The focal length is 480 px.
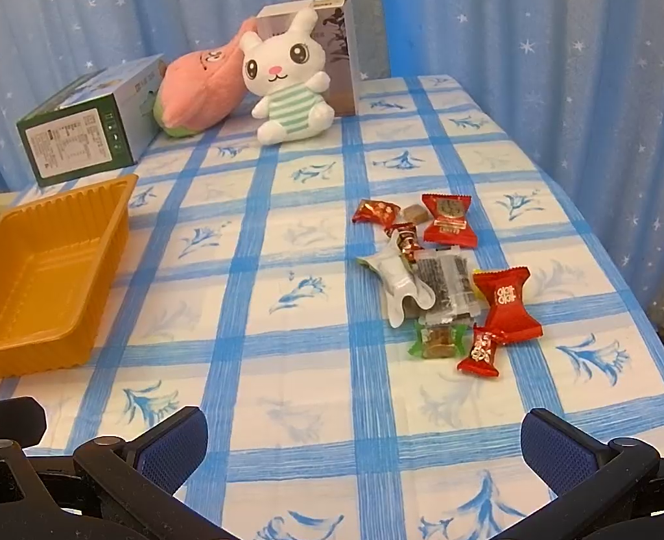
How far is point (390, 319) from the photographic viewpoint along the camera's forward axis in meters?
0.389

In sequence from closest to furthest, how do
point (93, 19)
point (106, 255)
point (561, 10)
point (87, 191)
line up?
point (106, 255) → point (87, 191) → point (561, 10) → point (93, 19)

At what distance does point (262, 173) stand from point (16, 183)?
1212mm

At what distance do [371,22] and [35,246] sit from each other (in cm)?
69.8

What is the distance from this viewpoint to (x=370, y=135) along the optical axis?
0.677 metres

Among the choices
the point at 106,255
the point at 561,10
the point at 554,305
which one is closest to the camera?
the point at 554,305

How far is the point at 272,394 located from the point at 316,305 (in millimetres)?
99

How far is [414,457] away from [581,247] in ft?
0.913

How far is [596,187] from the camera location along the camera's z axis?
0.937 metres

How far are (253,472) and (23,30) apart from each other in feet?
4.291

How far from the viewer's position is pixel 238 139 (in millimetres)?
737

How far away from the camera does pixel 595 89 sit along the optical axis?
0.778m

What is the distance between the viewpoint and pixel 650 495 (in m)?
0.068

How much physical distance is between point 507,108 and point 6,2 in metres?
1.298

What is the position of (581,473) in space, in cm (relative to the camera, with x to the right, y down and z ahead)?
(5.3, 4.3, 8.7)

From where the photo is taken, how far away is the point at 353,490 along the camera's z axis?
0.287 metres

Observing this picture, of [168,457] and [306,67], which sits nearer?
[168,457]

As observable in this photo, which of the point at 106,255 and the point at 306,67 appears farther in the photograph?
the point at 306,67

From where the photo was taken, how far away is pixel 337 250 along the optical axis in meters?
0.486

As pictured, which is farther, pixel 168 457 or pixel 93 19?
pixel 93 19

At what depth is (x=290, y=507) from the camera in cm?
28.4

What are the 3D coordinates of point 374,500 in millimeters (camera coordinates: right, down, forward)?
(25, 144, 279)

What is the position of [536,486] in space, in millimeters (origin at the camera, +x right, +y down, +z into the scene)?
(128, 136, 265)
